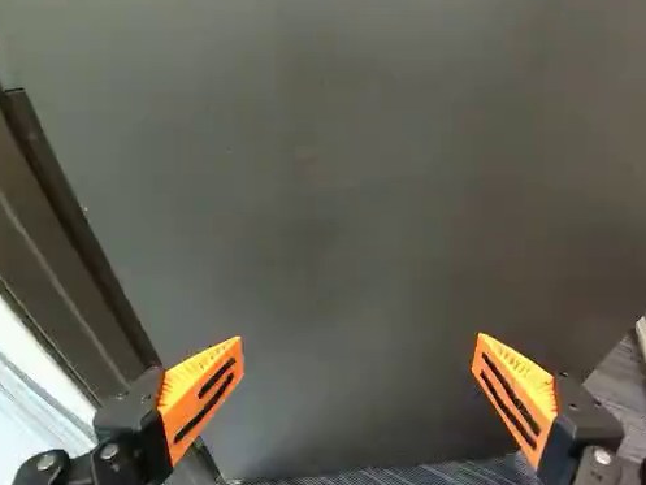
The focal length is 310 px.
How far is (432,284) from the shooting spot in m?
0.447

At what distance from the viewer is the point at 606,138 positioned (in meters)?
0.333

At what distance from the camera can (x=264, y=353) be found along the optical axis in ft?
1.713

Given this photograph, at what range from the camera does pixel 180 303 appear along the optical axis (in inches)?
17.67

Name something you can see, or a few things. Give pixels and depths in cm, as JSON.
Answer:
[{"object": "door panel", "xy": [339, 182], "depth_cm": 35.9}]

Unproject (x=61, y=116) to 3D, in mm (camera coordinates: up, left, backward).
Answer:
(113, 235, -310)

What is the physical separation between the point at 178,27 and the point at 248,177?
0.436 feet

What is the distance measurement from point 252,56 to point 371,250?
243mm

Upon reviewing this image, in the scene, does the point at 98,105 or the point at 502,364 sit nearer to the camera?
the point at 502,364

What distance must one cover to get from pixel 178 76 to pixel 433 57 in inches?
9.01

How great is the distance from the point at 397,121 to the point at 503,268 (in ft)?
0.897

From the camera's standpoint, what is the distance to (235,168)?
34.7 cm

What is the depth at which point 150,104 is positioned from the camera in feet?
1.017

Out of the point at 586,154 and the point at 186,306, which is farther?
the point at 186,306

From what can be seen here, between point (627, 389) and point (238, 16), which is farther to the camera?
point (627, 389)

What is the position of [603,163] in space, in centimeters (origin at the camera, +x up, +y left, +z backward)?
(9.5, -33.5, -34.8)

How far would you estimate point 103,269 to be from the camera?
427 mm

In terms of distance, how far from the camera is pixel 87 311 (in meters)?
0.430
